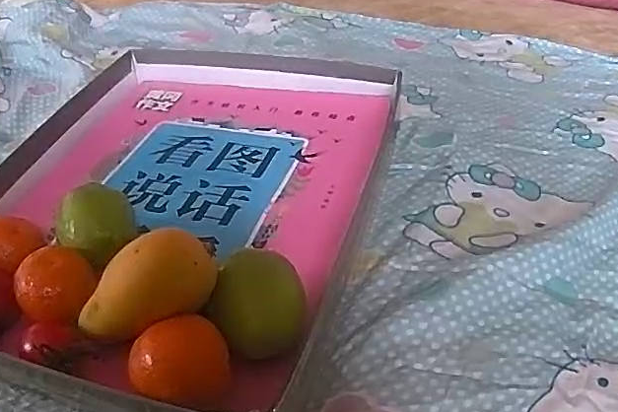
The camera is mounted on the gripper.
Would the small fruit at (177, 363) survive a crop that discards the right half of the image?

yes

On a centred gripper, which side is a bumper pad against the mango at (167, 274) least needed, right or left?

right

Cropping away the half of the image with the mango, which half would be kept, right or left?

right

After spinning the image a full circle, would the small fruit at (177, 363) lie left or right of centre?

left

